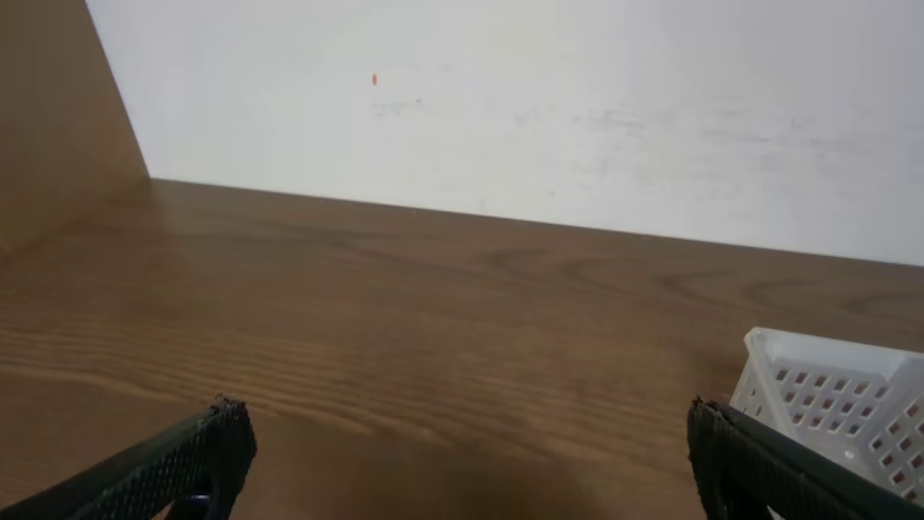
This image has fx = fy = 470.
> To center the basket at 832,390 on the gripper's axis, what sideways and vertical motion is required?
right: 10.7 inches / down: 6.5 inches
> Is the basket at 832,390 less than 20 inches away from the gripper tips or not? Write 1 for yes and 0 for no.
1
